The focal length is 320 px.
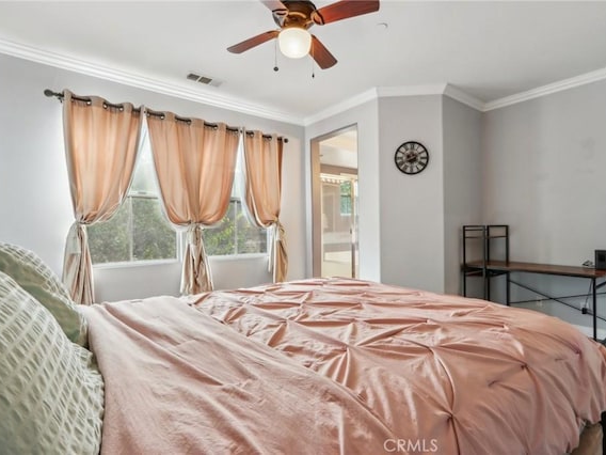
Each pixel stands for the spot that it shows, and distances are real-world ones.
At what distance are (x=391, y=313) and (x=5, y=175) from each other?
330cm

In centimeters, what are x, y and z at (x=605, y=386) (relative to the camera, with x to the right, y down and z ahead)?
(123, 64, 124)

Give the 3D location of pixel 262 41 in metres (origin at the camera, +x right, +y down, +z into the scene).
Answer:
(-0.27, -1.29, 2.19)

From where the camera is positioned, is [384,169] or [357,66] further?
[384,169]

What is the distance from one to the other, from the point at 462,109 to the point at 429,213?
1396 millimetres

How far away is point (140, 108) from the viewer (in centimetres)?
329

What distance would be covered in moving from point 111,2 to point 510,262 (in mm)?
4623

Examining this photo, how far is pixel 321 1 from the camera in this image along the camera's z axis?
221 cm

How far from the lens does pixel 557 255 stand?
3463 mm

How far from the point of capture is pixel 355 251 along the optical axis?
18.3 feet

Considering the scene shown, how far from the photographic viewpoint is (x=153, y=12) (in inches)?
93.6

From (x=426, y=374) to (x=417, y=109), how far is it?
11.2 ft

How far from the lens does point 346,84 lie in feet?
11.7

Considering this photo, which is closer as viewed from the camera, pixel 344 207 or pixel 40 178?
pixel 40 178

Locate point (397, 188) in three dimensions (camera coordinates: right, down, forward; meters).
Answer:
(1.12, -0.46, 3.69)

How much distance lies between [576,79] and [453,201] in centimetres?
176

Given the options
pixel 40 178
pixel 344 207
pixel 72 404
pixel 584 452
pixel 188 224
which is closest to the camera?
pixel 72 404

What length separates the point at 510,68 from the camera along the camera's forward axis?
3.15 metres

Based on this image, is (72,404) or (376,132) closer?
(72,404)

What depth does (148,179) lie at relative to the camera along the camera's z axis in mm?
3503

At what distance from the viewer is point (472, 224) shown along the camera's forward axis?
391cm

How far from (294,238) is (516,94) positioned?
3.34 m

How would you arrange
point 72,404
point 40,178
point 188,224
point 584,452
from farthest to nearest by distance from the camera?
point 188,224 → point 40,178 → point 584,452 → point 72,404
